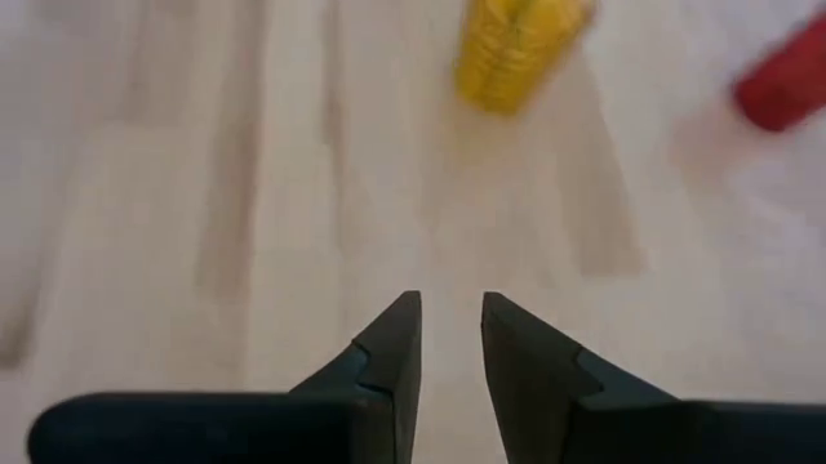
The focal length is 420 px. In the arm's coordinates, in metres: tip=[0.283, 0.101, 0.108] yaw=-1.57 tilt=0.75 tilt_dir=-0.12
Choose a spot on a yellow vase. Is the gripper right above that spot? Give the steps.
Yellow vase: pixel (520, 31)
Spot straight below the gripper: (410, 354)
Offset right in the picture ≈ 0.048 m
Offset up in the picture ≈ 0.155 m
Picture right, in the arm's axes = (cos(yaw), sin(yaw)) = (cos(-1.57), sin(-1.57)) = (0.001, -1.000)
Picture up, in the arm's axes = (-sin(yaw), cos(yaw)) = (1.000, 0.001)
Move = offset right · picture right + offset up · picture up = 0.048 · (0.001, -1.000) + 0.155 · (1.000, 0.001) = (0.155, -0.048) m
New position = tip + move = (0.283, 0.101) + (0.155, -0.048) = (0.438, 0.053) m
Length of the move = √(0.155² + (-0.048)²) = 0.162 m
Lined up (within 0.02 m)? 0.162 ≥ 0.02, so no
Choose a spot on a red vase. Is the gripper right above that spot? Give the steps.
Red vase: pixel (781, 90)
Spot straight below the gripper: (410, 354)
Offset right in the picture ≈ 0.263 m
Offset up in the picture ≈ 0.184 m
Picture right, in the arm's axes = (cos(yaw), sin(yaw)) = (cos(-1.57), sin(-1.57)) = (0.001, -1.000)
Picture up, in the arm's axes = (-sin(yaw), cos(yaw)) = (1.000, 0.001)
Move = offset right · picture right + offset up · picture up = 0.263 · (0.001, -1.000) + 0.184 · (1.000, 0.001) = (0.184, -0.263) m
New position = tip + move = (0.283, 0.101) + (0.184, -0.263) = (0.467, -0.162) m
Length of the move = √(0.184² + (-0.263)²) = 0.321 m
Lined up (within 0.02 m)? 0.321 ≥ 0.02, so no
